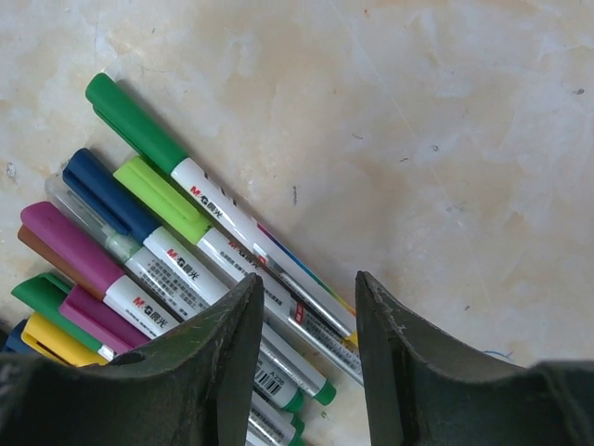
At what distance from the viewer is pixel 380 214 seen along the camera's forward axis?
6.13 inches

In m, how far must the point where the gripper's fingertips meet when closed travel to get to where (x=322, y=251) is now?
0.017

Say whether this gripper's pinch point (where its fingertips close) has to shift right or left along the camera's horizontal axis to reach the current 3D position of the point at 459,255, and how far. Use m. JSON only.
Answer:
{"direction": "right", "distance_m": 0.060}

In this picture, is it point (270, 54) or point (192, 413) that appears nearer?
point (192, 413)

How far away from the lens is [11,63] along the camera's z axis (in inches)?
6.24

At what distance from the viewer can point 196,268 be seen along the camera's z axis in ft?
0.527

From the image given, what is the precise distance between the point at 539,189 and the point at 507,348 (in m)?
0.067

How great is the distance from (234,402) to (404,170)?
101mm

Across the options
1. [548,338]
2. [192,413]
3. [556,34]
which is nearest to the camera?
[192,413]

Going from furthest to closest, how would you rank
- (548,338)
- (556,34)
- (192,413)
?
1. (548,338)
2. (556,34)
3. (192,413)

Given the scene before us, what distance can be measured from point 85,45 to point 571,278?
208mm

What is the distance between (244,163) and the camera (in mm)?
157

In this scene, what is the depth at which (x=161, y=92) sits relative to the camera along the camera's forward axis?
6.09 inches

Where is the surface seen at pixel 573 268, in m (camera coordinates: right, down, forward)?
(0.110, 0.018, 0.152)

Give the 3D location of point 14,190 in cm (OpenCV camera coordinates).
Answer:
(-11.5, -1.3, 16.9)

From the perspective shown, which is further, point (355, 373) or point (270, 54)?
point (355, 373)

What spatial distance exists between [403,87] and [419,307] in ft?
0.284

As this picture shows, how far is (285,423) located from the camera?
0.165 m

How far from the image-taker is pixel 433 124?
146mm

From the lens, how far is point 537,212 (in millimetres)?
149

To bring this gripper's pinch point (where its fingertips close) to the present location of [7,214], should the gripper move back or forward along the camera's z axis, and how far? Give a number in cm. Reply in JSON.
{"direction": "forward", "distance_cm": 2.3}

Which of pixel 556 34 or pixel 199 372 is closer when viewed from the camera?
pixel 199 372

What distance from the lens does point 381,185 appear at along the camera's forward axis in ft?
0.503

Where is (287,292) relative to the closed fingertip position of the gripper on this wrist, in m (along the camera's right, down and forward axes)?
(-0.008, 0.007, 0.017)

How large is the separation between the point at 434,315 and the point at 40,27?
18.9 cm

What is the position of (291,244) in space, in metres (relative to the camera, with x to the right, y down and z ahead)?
(-0.002, 0.009, 0.162)

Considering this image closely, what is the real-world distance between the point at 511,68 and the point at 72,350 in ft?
0.674
